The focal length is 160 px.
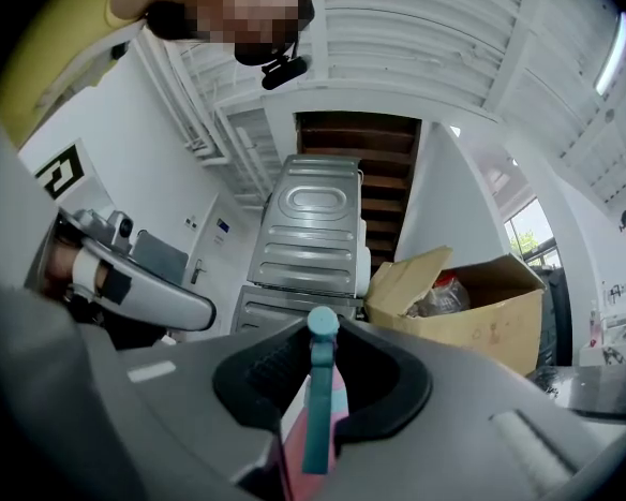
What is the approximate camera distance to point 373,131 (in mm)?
1263

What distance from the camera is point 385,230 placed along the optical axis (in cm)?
182.9

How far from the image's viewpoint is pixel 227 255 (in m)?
2.59

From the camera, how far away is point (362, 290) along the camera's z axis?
678 mm

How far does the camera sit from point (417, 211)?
1.55 m

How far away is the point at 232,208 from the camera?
8.418ft

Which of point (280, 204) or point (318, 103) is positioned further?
point (318, 103)

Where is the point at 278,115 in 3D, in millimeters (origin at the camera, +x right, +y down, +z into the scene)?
(-348, -1257, 1229)

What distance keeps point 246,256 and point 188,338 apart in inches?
68.78

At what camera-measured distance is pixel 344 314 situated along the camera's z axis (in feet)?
1.95

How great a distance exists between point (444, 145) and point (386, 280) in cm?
131.0

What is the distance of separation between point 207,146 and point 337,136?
4.887 ft

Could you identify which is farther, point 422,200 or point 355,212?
point 422,200

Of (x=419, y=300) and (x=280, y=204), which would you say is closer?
(x=419, y=300)

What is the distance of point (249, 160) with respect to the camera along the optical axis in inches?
69.37

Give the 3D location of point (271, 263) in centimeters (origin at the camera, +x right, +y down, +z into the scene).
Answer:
(-18.1, 5.7, 70.1)

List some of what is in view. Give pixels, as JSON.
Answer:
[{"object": "spray bottle", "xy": [314, 404]}]

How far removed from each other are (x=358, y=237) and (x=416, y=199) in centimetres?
138.3
